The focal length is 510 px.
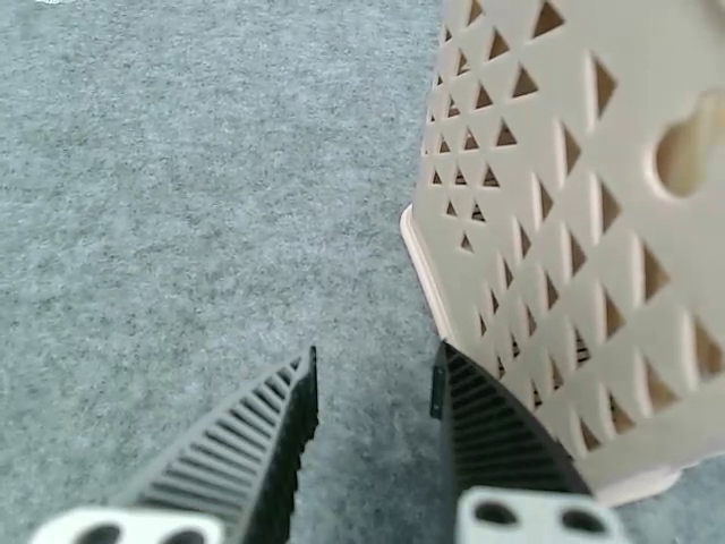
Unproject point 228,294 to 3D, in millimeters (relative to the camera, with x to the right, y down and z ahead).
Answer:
(-45, 10, 190)

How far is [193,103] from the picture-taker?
0.765 feet

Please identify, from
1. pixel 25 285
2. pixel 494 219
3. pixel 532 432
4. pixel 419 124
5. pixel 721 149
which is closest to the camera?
pixel 721 149

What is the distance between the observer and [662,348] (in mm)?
86

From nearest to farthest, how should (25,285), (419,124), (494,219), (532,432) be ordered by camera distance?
(532,432) → (494,219) → (25,285) → (419,124)

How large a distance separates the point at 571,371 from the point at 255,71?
0.200m

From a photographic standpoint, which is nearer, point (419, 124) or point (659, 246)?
point (659, 246)

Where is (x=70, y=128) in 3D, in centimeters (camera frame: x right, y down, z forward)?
(-11.8, -5.8, 21.9)

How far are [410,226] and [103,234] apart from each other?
11.8 cm

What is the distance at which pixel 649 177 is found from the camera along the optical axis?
0.268ft

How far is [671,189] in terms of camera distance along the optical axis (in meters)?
0.081

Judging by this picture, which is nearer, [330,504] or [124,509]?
[124,509]

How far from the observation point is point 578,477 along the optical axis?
0.080 meters

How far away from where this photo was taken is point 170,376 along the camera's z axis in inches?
6.84

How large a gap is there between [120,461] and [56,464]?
0.019m

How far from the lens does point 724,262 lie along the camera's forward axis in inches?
2.84

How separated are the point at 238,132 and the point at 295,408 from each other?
0.502 feet

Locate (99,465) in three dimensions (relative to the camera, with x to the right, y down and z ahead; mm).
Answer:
(-77, 61, 159)

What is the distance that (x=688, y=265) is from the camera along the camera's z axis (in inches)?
3.07

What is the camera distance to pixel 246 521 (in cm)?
7.8

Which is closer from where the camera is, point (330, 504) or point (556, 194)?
point (556, 194)

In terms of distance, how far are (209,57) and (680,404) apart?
0.786 feet
